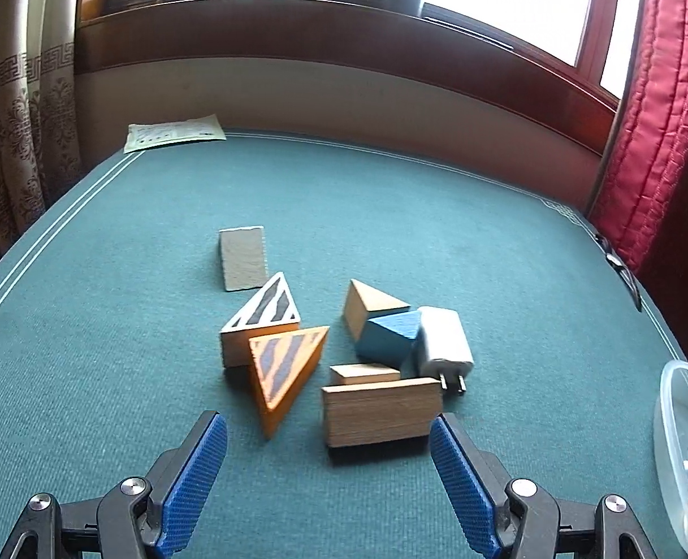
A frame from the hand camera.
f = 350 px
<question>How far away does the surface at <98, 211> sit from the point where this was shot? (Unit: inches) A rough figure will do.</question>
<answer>It's 11 in away.</answer>
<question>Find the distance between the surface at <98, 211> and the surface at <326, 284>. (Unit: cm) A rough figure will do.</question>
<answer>I'd say 24 cm.</answer>
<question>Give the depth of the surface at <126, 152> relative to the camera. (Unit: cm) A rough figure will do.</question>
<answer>It's roughly 40 cm from the lens.</answer>
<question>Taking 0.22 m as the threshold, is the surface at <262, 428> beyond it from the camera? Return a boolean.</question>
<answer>false</answer>
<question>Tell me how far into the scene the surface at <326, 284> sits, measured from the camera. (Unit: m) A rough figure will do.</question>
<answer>Depth: 0.25 m.</answer>
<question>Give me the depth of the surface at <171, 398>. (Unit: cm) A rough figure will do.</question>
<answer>I'd estimate 16 cm.</answer>
